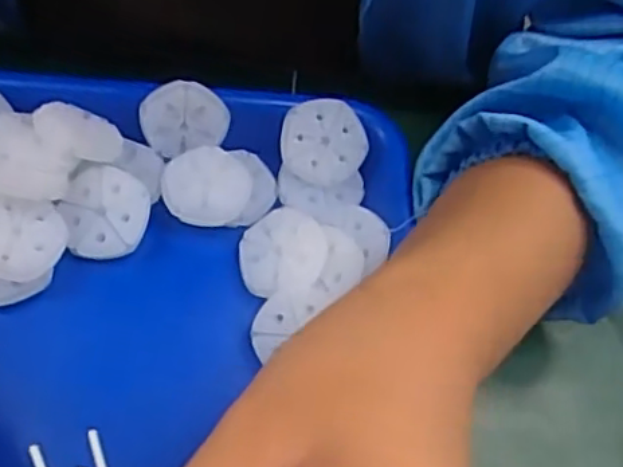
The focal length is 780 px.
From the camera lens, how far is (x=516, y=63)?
32.1cm

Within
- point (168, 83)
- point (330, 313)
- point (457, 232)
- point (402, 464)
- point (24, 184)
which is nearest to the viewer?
point (402, 464)

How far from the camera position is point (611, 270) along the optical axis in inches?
11.19

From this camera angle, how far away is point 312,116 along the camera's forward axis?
0.344 m

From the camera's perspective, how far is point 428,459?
21.3 cm

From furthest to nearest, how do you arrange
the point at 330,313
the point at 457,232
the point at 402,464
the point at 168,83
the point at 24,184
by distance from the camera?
the point at 168,83
the point at 24,184
the point at 457,232
the point at 330,313
the point at 402,464

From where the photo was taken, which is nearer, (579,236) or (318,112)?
(579,236)

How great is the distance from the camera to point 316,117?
0.344m

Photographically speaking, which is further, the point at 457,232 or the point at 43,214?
the point at 43,214

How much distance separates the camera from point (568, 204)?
279 mm

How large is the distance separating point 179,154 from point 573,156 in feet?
0.556

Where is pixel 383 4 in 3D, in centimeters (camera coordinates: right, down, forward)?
(3.0, -9.5, 32.0)

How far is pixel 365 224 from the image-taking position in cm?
32.8

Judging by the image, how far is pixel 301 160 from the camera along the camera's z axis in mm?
344

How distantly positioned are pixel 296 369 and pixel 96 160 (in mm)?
145

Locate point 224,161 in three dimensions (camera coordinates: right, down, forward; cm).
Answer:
(-3.8, -3.2, 34.0)

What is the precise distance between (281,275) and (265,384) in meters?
0.095

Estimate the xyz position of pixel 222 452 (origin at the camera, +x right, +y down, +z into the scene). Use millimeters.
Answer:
(-24, 59, 211)

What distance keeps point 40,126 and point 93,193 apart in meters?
0.035

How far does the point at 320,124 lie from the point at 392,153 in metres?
0.035

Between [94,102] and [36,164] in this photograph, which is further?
[94,102]

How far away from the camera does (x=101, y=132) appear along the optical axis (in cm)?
32.6
